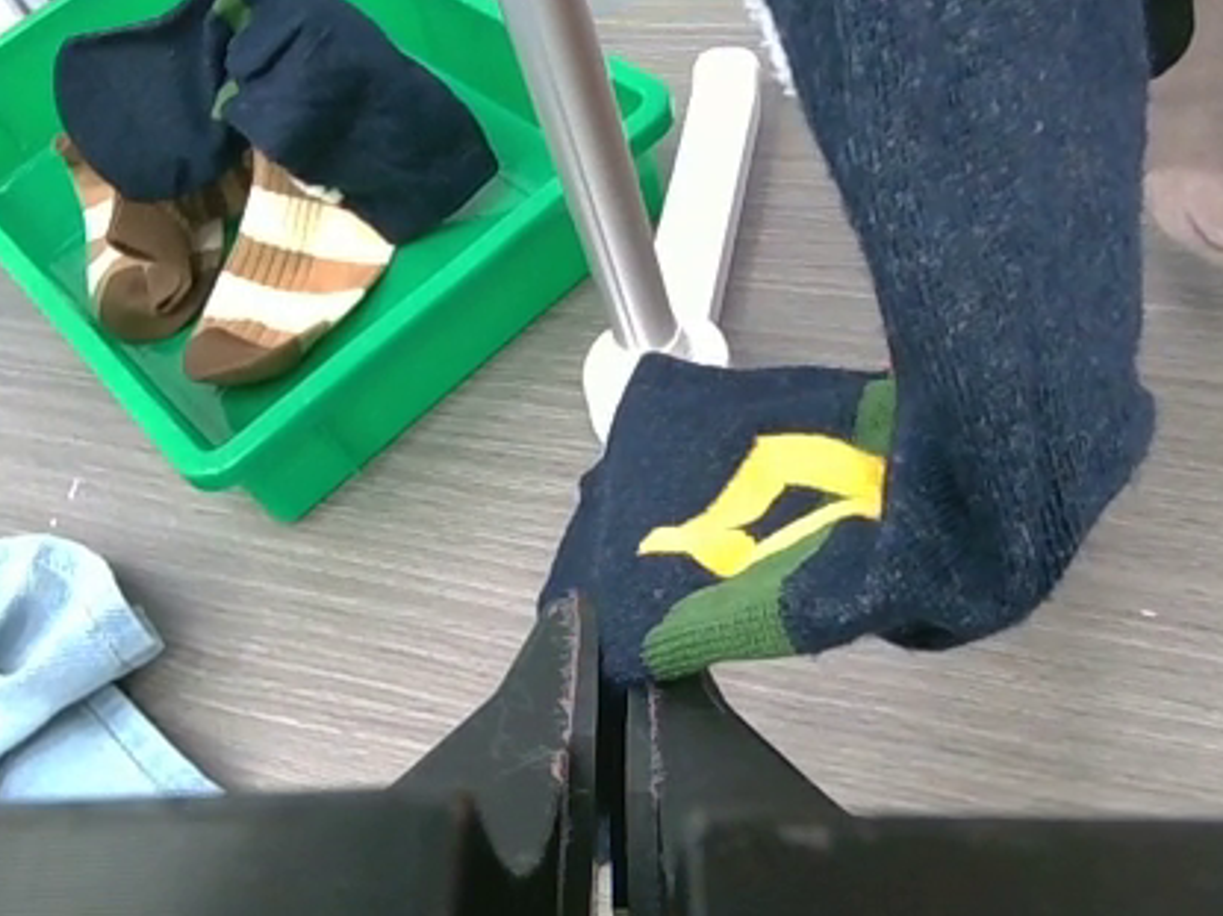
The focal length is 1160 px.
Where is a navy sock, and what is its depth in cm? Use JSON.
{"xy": [139, 83], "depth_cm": 49.0}
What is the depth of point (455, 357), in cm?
47.4
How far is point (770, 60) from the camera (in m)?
0.560
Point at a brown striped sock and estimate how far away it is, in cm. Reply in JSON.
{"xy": [307, 260], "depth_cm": 53.4}
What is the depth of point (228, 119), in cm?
47.9
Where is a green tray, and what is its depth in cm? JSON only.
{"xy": [290, 437], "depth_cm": 43.2}
